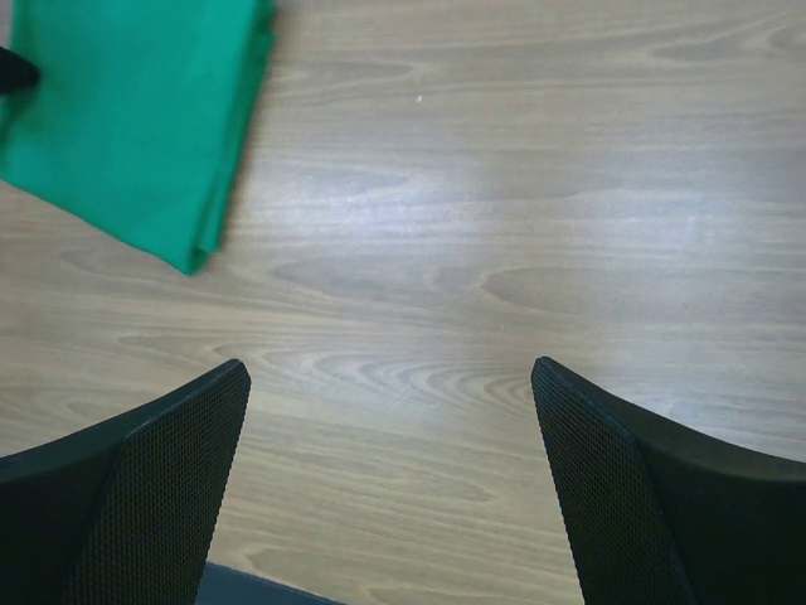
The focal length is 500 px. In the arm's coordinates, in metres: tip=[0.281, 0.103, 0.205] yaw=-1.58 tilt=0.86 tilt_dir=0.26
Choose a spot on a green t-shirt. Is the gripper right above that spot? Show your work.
Green t-shirt: pixel (126, 114)
Going straight down, the gripper lands at: (482, 320)
Gap right in the image ≈ -0.275 m
Gap up in the image ≈ 0.160 m
Image right, in the arm's axes = (cos(yaw), sin(yaw)) = (cos(-1.58), sin(-1.58)) = (-0.009, -1.000)
Image up, in the arm's axes = (-sin(yaw), cos(yaw)) = (1.000, -0.009)
Move = gap right × image right + gap up × image up = -0.275 × (-0.009, -1.000) + 0.160 × (1.000, -0.009) = (0.162, 0.274) m
Target = tip + move = (0.281, 0.103) + (0.162, 0.274) = (0.443, 0.377) m
Distance to move = √(0.162² + 0.274²) = 0.318 m
Lined up (within 0.02 m)? 0.318 ≥ 0.02, so no
